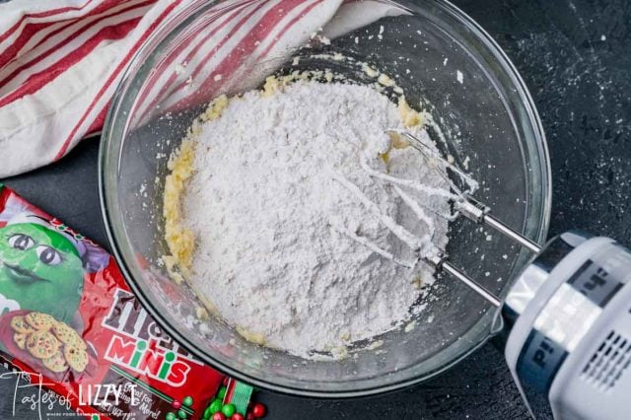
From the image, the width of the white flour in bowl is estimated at 16.0 centimetres.
